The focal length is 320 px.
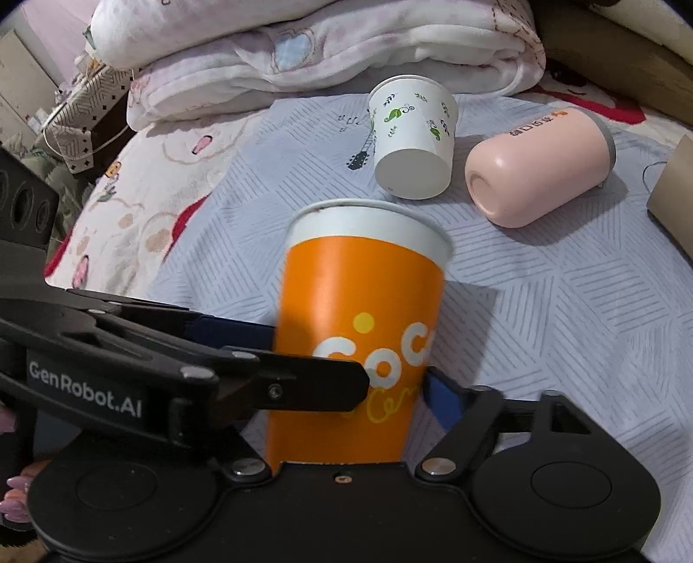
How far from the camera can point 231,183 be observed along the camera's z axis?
0.306 metres

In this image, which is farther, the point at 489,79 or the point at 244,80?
the point at 244,80

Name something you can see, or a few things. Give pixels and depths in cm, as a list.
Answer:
- bed (542,338): 16.1 cm

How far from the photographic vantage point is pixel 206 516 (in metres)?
0.043

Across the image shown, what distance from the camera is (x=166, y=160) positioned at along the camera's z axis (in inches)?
16.16

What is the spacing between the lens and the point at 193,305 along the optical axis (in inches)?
9.78

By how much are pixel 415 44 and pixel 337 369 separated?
1.026ft

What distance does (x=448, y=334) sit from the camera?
0.592 feet

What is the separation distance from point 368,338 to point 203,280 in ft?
0.619

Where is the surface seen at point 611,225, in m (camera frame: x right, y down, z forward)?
(0.198, -0.056, 0.171)

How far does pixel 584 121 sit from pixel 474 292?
146 millimetres

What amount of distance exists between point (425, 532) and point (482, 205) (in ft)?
0.648

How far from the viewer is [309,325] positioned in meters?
0.132

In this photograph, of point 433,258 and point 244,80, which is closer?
point 433,258

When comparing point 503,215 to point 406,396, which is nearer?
point 406,396

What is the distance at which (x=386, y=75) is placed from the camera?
0.288 meters

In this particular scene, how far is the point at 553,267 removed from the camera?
0.175 metres

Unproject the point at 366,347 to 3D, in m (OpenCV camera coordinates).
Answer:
(0.010, 0.018, 0.126)
